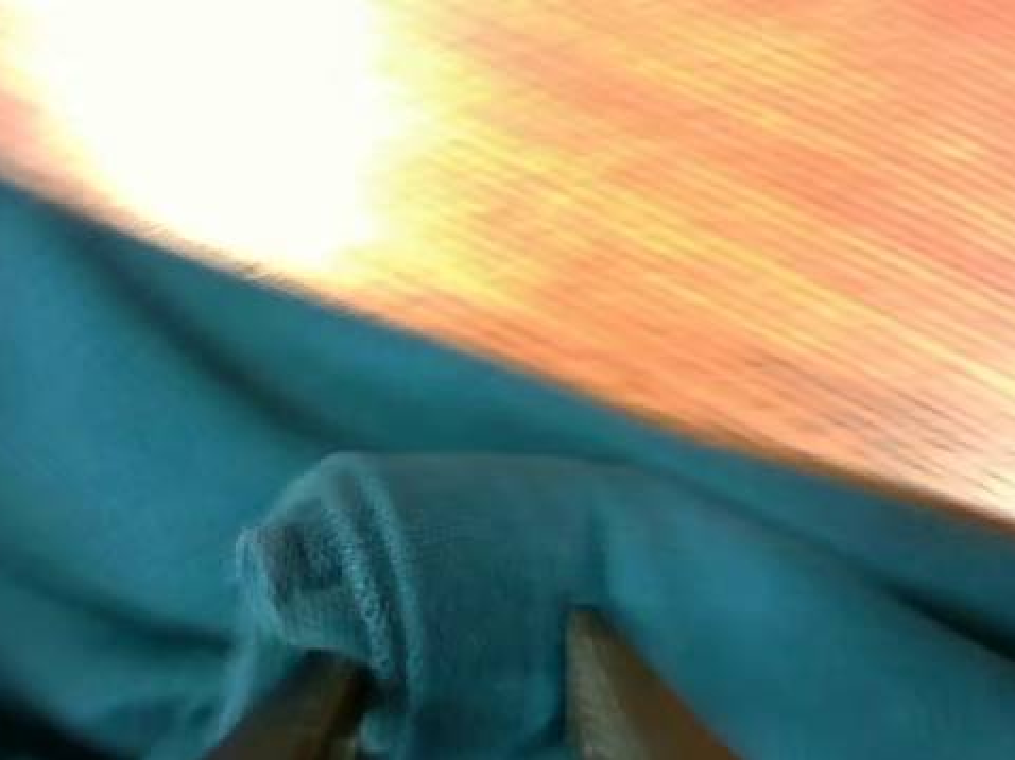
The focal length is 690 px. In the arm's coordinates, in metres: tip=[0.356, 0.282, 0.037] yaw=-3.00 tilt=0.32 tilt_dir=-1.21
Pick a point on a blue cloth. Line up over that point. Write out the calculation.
Blue cloth: pixel (166, 480)
Spot straight below the gripper: (482, 633)
Error right in the image ≈ -0.058 m
Error up in the image ≈ 0.013 m
Image right, in the arm's axes = (cos(yaw), sin(yaw)) = (cos(-3.00), sin(-3.00)) = (-0.990, -0.141)
Image up, in the arm's axes = (-sin(yaw), cos(yaw)) = (0.141, -0.990)
Move = error right × image right + error up × image up = -0.058 × (-0.990, -0.141) + 0.013 × (0.141, -0.990) = (0.059, -0.005) m
New position = tip + move = (0.356, 0.282) + (0.059, -0.005) = (0.415, 0.277) m
Length of the move = √(0.059² + (-0.005)²) = 0.059 m
Lined up before the move (within 0.02 m)? 0.059 ≥ 0.02, so no
